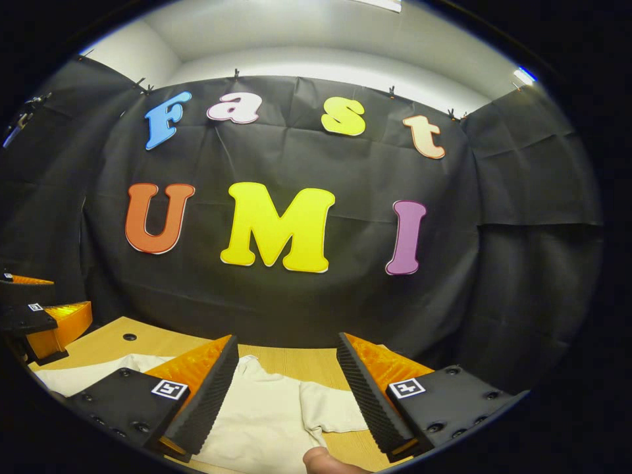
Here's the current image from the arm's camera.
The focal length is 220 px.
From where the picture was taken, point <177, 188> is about 63.9 centimetres away.
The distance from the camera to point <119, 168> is 58.0 centimetres.
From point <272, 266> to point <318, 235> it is 19.9 centimetres.
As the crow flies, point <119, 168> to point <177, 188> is 38.6 centimetres.
